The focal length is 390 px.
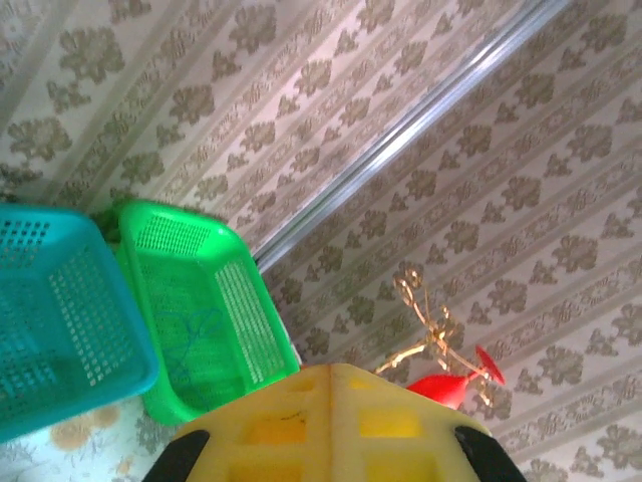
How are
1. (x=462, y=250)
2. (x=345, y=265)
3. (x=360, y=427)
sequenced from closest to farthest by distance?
(x=360, y=427) < (x=462, y=250) < (x=345, y=265)

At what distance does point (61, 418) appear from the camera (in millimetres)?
360

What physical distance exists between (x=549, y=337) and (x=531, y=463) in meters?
0.22

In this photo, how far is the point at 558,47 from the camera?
0.71 meters

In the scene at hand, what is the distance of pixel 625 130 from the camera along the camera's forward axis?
0.65 meters

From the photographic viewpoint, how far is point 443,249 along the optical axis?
31.12 inches

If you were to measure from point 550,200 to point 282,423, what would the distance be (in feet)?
2.49

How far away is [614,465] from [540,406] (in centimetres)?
12.3

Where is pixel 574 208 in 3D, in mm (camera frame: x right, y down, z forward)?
(438, -58, 679)

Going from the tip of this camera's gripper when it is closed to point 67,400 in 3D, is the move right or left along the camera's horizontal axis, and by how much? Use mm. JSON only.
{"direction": "left", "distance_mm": 311}

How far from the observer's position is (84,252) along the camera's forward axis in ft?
1.70

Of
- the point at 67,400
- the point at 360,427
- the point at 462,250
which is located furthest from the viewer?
the point at 462,250

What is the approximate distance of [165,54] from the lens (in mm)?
476

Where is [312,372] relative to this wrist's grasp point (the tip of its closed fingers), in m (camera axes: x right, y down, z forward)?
(-0.004, -0.006, -0.008)

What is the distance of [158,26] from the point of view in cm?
44.6

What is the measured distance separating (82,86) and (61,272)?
0.804ft

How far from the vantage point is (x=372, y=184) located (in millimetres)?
888

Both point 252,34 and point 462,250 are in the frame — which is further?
point 462,250

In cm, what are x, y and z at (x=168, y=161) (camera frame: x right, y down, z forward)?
(-24.8, -12.7, 61.6)

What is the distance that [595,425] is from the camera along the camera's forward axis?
24.92 inches

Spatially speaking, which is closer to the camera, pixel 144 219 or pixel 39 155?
pixel 39 155

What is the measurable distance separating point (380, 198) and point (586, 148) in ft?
1.29

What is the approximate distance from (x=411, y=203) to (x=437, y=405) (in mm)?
791

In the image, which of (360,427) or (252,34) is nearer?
(360,427)

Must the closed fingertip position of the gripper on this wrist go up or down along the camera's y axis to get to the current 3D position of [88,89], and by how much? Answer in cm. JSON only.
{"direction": "up", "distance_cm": 21.7}

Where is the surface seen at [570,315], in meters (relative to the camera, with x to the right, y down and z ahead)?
(0.423, 0.127, 0.666)

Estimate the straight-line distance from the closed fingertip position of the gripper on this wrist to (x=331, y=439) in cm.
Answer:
3.3
